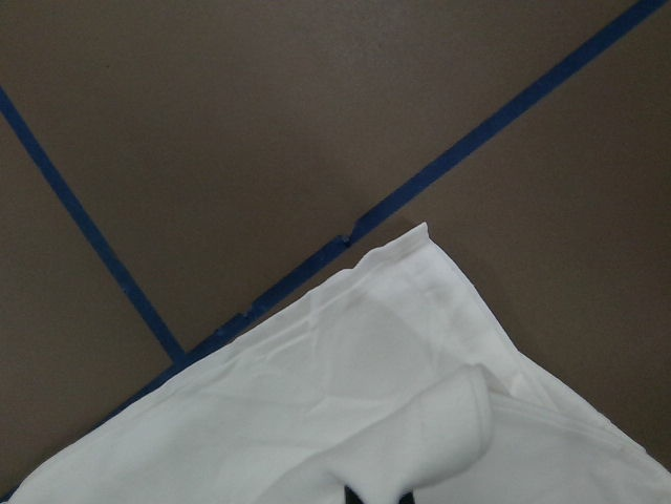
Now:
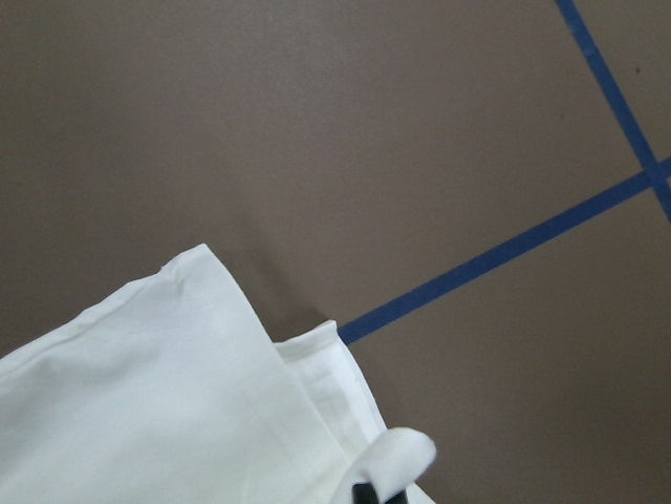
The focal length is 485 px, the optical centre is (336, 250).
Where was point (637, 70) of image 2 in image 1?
out of view
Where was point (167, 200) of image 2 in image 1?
[277, 85]
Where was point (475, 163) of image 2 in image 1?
out of view
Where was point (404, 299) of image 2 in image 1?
[493, 119]
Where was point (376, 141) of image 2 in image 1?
out of view
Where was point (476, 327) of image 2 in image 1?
[568, 128]
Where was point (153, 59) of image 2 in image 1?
out of view
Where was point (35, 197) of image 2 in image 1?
[182, 109]
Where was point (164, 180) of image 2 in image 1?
[271, 70]
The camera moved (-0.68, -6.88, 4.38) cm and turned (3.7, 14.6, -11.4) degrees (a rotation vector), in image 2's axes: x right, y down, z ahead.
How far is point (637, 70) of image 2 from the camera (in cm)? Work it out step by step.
In image 1: out of view, so can't triangulate
Depth by eye ~ 27.6 cm
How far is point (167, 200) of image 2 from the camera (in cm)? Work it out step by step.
In image 1: (277, 85)
Lens distortion: small
With the camera's turn undone = (277, 85) rotated by (-3.7, -14.6, 11.4) degrees = (181, 90)
Shift in y = 90 - 200 = -110 px
Pixels from centre = 90 - 250 = -160 px
Depth = (focal length * move down - pixels from centre * move ahead) / shift = (485 * (-6.88) - (-160) * 4.38) / (-110) = (-3336.8 - (-700.8)) / (-110) = -2636 / (-110) = 24.0 cm
